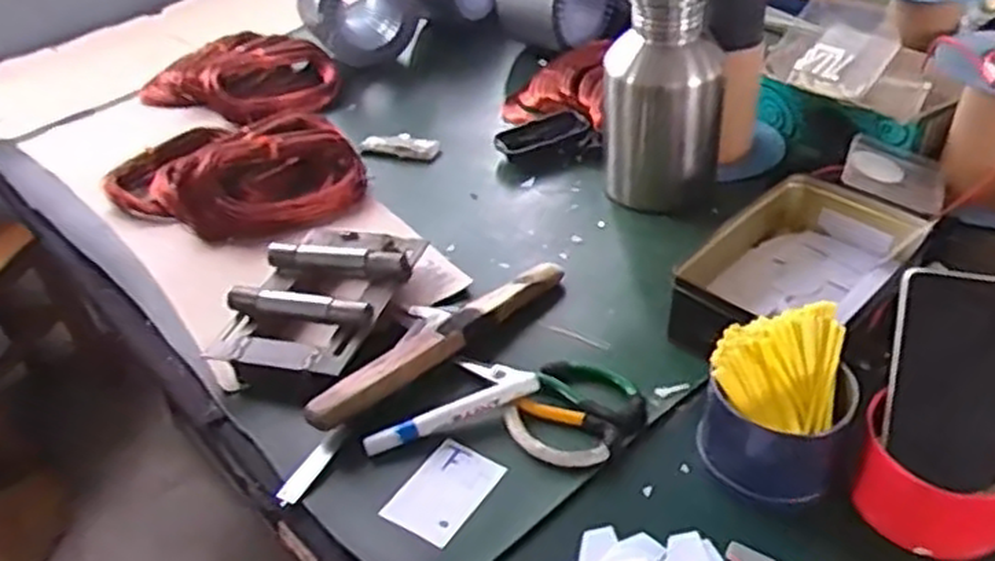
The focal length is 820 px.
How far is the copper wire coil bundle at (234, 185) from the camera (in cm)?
94.5
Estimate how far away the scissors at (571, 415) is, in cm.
64.8
